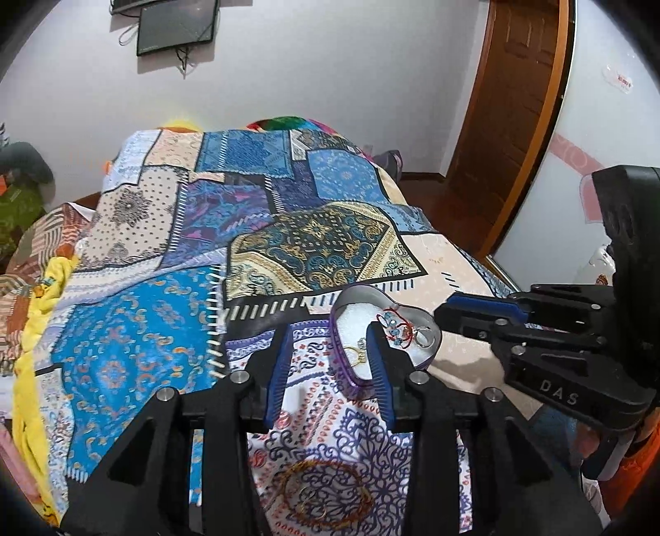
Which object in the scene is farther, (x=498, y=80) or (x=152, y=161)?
(x=498, y=80)

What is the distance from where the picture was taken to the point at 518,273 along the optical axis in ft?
3.421

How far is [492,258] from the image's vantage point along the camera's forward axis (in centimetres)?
119.3

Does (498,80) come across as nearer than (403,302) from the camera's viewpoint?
No

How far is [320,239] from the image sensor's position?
12.12 inches

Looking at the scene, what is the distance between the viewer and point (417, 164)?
198.0cm

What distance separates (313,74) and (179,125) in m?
0.796

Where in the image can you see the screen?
(177, 29)

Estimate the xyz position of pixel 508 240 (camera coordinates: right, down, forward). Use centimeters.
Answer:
(91.8, -13.0, 107.4)

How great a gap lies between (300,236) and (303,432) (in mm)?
218

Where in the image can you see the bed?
[288, 230]

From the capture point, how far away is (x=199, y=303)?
24.1 cm

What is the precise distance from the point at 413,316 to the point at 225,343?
17.3 centimetres

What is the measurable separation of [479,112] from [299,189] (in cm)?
187.4

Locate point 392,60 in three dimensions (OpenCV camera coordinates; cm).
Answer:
(40.0, -133.8, 121.1)

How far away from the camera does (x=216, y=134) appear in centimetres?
61.3

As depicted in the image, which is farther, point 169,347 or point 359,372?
point 169,347

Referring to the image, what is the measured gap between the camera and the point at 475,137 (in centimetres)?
161.7

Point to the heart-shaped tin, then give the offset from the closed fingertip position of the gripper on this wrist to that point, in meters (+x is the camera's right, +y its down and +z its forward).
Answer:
[351,305], offset (0.019, 0.002, 0.104)

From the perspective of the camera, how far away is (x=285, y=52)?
38.74 inches
